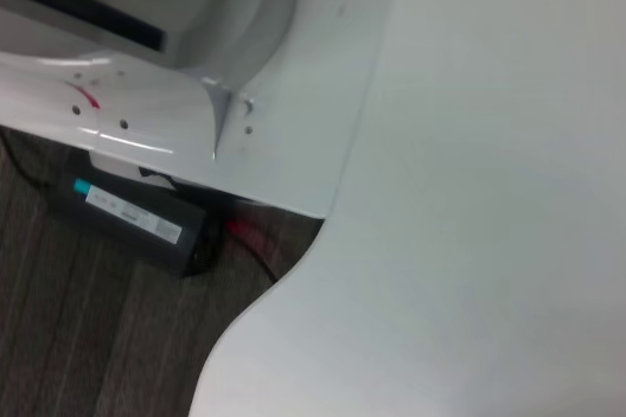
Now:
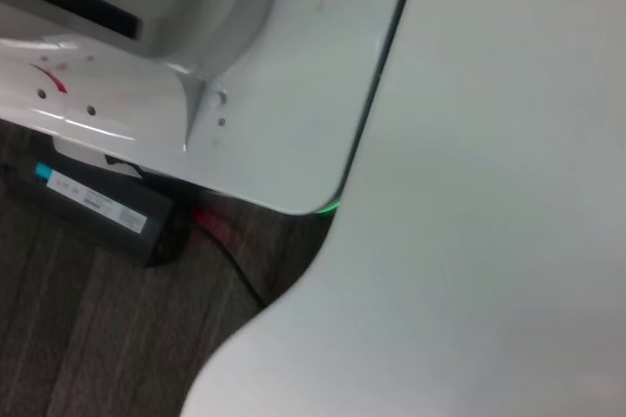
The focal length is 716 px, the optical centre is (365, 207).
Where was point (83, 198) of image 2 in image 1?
[120, 211]
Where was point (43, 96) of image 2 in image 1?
[77, 112]
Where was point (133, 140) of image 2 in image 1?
[164, 151]
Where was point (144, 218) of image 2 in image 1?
[179, 229]
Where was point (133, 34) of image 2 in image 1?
[158, 47]
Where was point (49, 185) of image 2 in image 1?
[88, 200]
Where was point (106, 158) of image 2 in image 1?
[140, 170]
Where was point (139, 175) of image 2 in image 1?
[172, 187]
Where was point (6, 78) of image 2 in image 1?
[42, 96]
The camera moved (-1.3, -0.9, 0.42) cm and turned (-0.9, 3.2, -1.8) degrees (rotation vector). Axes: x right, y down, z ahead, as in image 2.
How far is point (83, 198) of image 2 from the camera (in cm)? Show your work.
In image 1: (120, 211)
Lens distortion: small
Without the rotation = (120, 211) rotated by (0.9, -3.2, 1.8) degrees = (75, 191)
Shift in x = 75 - 83 = -8 px, too small to triangulate
Depth ≈ 91.4 cm
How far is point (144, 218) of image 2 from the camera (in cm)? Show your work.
In image 1: (179, 229)
Lens distortion: small
Without the rotation = (179, 229) rotated by (0.9, -3.2, 1.8) degrees = (135, 211)
Shift in x = 135 - 144 = -9 px, too small to triangulate
Depth ≈ 90.1 cm
